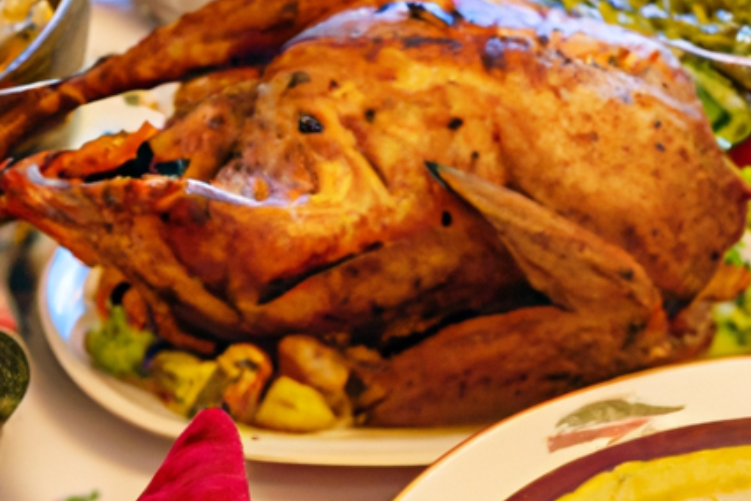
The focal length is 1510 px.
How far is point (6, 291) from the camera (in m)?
0.726
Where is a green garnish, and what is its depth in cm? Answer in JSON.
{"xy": [118, 344], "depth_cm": 68.6}
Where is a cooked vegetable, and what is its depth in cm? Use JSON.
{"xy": [293, 408], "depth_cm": 66.2}
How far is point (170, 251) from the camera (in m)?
0.633
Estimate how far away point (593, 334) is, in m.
0.659
